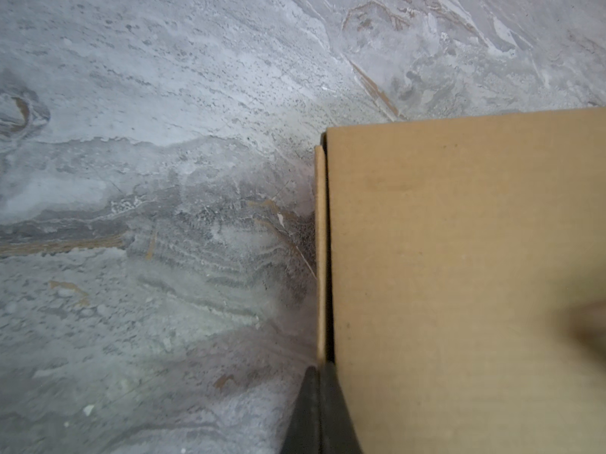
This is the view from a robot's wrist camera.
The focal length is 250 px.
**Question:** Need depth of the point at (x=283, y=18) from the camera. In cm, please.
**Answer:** 17

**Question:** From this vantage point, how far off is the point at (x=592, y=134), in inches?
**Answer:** 4

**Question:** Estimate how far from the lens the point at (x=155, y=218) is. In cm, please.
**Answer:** 13

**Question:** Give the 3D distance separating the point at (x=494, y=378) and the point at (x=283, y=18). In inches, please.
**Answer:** 8

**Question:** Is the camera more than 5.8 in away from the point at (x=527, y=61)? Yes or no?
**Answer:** yes

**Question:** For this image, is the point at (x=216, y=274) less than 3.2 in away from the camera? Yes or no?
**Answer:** no

